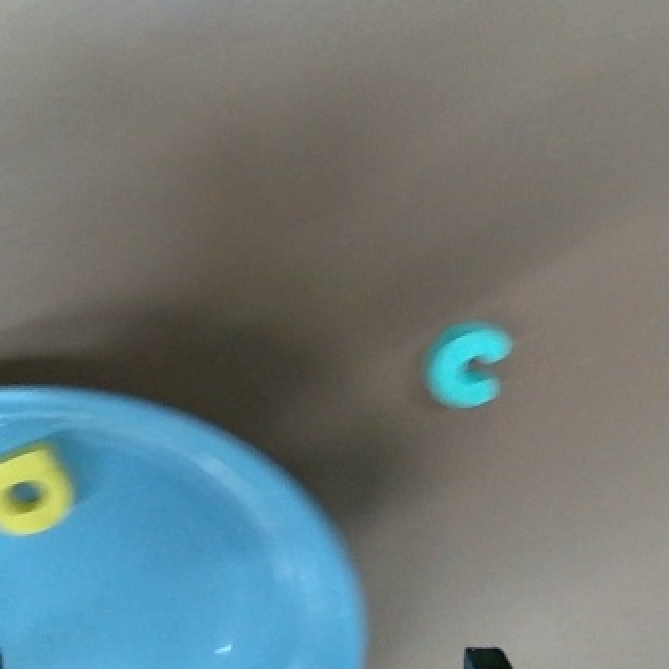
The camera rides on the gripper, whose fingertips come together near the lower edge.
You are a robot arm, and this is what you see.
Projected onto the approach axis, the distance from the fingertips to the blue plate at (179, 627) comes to 9.1 cm.
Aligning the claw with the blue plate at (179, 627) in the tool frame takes 2.5 cm to the left and 3.1 cm down.
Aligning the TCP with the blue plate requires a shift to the left.
